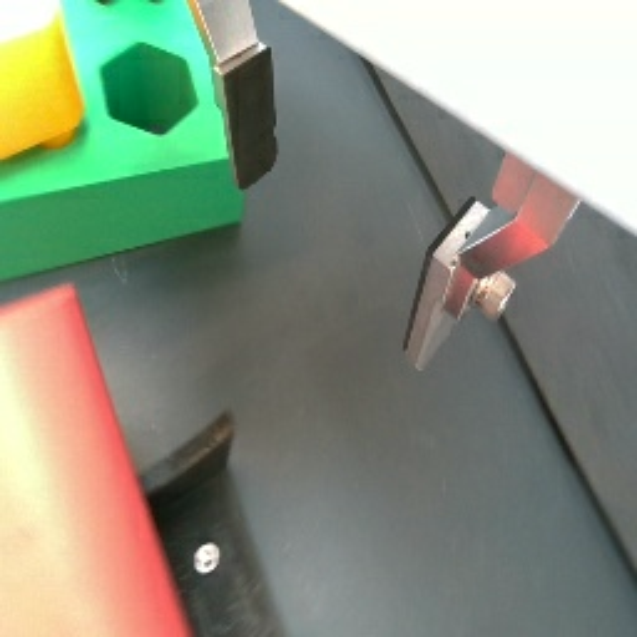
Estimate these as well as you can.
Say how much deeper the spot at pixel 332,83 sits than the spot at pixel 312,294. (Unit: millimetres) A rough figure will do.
68 mm

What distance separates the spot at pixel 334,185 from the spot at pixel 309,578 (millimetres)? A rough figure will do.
198 mm

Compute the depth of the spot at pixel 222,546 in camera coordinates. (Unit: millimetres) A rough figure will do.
191 mm

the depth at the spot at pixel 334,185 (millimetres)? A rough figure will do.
290 mm

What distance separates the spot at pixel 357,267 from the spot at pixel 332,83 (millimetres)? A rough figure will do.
133 mm

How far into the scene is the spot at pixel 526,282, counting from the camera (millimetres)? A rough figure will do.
274 mm

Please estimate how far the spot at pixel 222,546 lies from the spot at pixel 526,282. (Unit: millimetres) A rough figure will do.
237 mm

